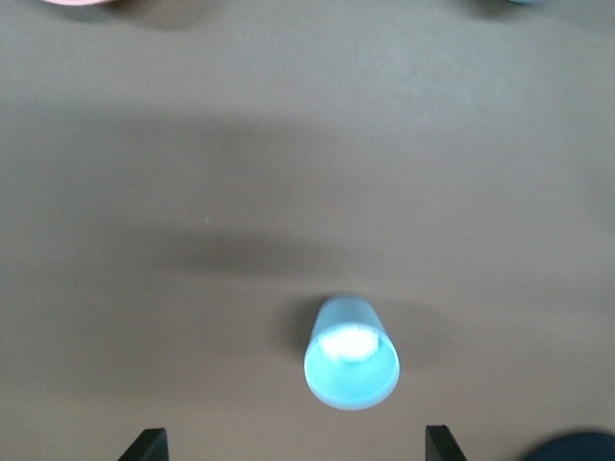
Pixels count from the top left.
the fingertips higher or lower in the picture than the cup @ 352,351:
lower
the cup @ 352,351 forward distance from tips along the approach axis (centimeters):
23.7
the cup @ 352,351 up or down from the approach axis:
down
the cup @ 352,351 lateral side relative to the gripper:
right
